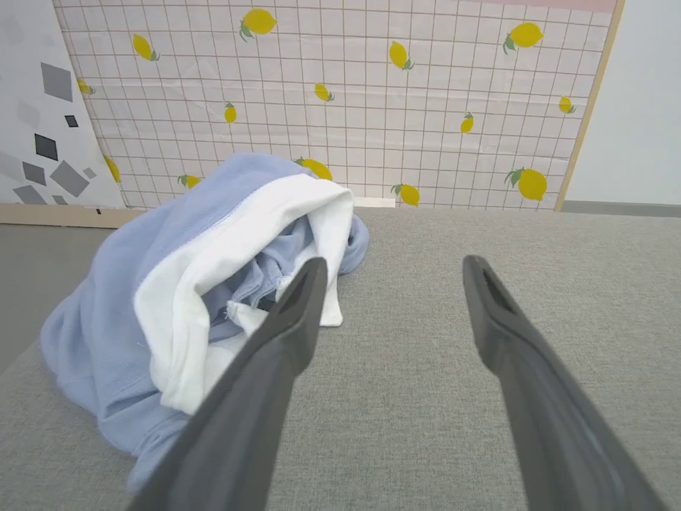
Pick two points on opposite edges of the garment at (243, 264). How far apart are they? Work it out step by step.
Real size ≈ 20.4 cm
Opposite edges: (75, 401), (340, 186)
Size in pixels = √((340 − 75)² + (401 − 186)²) = 341 px
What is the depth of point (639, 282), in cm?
31.0
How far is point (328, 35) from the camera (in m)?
0.73
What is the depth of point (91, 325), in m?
0.19
